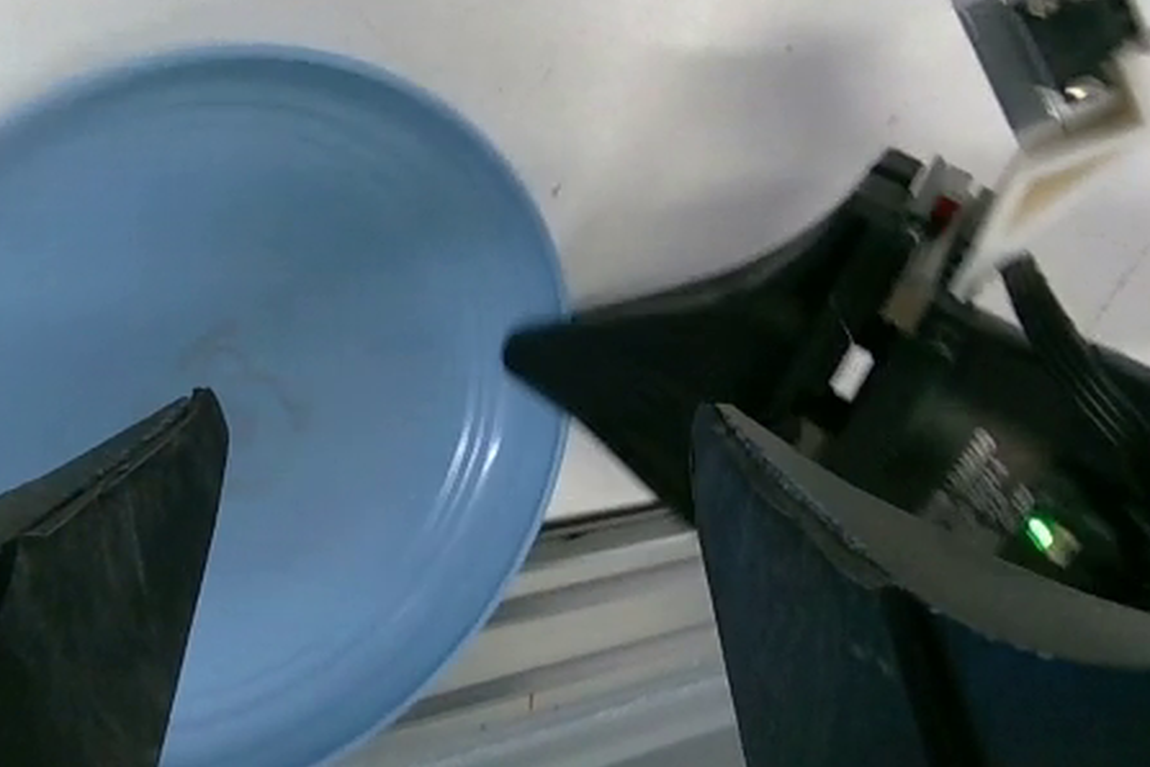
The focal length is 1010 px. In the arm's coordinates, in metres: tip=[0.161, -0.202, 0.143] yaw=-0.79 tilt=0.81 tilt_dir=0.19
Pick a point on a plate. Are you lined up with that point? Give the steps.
Plate: pixel (273, 333)
Spot straight below the gripper: (214, 259)
Offset right in the picture ≈ 0.015 m
Offset up in the picture ≈ -0.022 m
Picture right, in the arm's axes = (cos(yaw), sin(yaw)) = (cos(-0.79), sin(-0.79)) = (0.704, -0.710)
Picture up, in the arm's axes = (-sin(yaw), cos(yaw)) = (0.710, 0.704)
Move = offset right × picture right + offset up × picture up = 0.015 × (0.704, -0.710) + (-0.022) × (0.710, 0.704) = (-0.005, -0.026) m
Target = tip + move = (0.161, -0.202) + (-0.005, -0.026) = (0.156, -0.228) m
Length of the move = √((-0.005)² + (-0.026)²) = 0.026 m
Lined up (within 0.02 m)? 0.026 ≥ 0.02, so no
